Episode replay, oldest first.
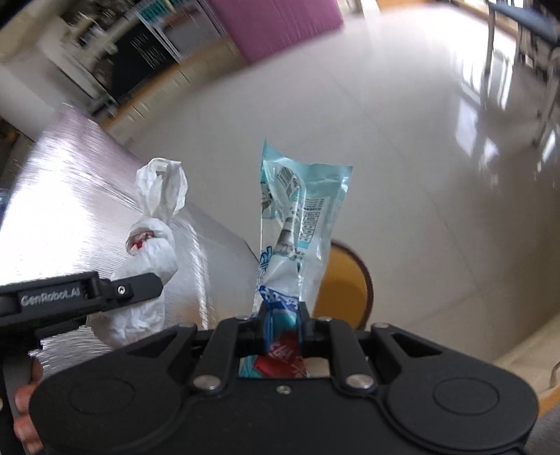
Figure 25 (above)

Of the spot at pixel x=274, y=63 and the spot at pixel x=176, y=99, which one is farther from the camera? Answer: the spot at pixel x=176, y=99
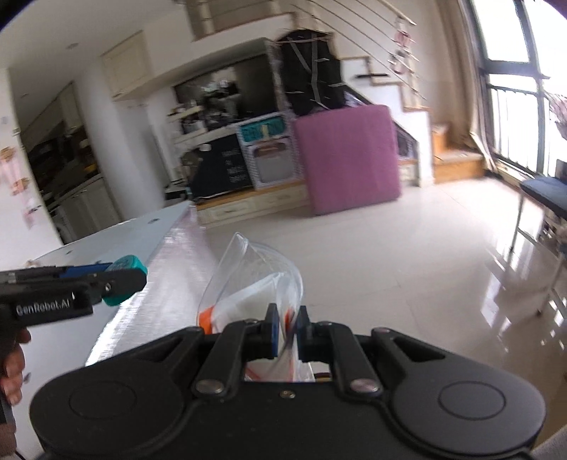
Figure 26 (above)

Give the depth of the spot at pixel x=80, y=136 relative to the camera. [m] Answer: about 1.89 m
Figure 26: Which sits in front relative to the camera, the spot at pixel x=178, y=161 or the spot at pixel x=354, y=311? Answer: the spot at pixel x=354, y=311
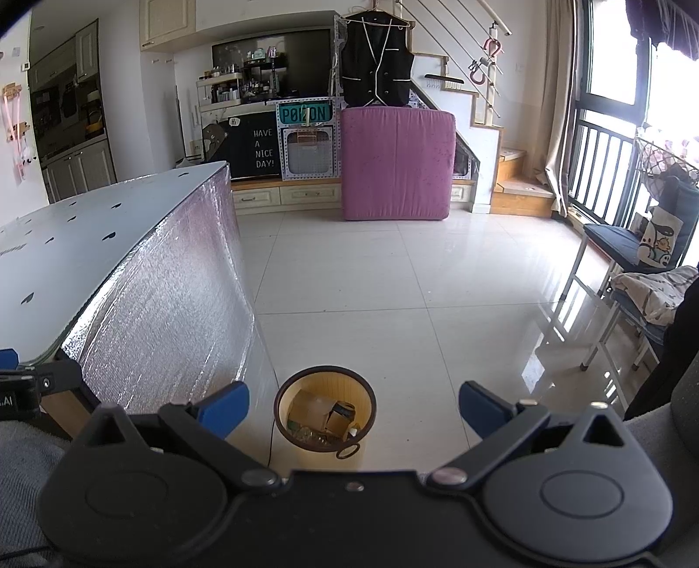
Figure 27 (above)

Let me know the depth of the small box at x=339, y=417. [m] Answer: about 0.76 m
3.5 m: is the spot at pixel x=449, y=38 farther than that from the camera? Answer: no
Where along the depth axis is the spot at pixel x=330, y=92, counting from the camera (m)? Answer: about 1.77 m
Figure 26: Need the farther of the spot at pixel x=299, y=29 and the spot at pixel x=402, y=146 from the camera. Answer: the spot at pixel x=402, y=146
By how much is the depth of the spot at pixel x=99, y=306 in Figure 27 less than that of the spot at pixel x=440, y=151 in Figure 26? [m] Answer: 1.79 m
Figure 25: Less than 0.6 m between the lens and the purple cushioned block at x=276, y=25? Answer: no
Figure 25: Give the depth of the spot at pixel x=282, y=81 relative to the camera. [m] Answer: about 1.24 m
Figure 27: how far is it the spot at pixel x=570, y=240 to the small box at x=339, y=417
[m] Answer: about 2.18 m
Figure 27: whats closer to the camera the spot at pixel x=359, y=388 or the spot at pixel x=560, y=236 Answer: the spot at pixel x=359, y=388
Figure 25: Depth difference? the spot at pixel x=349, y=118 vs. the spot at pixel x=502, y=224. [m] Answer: about 0.36 m
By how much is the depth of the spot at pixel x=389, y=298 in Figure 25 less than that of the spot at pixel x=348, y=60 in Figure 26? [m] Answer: 0.86 m
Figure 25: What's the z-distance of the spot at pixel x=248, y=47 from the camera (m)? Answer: about 1.28 m
